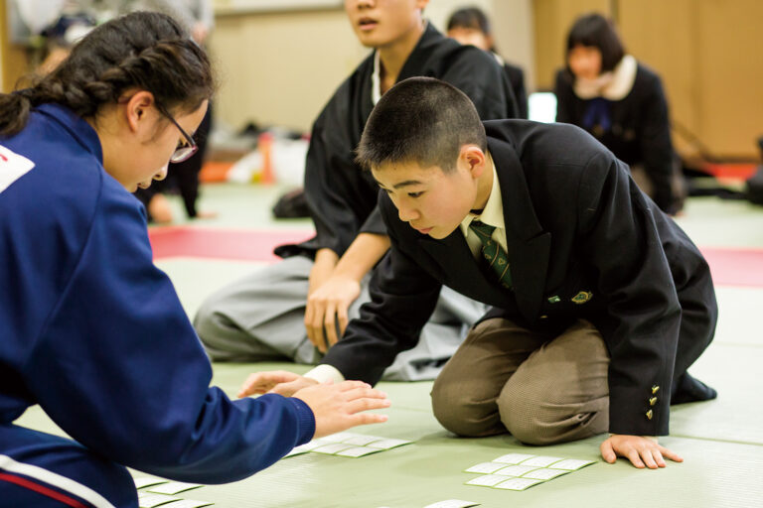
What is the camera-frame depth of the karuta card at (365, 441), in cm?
247.1
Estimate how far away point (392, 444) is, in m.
2.43
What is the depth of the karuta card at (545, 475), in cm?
211.9
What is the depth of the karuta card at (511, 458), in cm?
225.0
